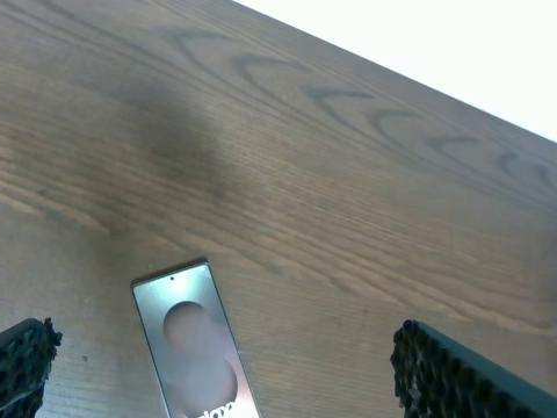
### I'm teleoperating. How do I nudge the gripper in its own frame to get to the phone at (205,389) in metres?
0.017 metres left, 0.219 metres down and 0.158 metres forward.

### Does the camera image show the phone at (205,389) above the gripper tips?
No.

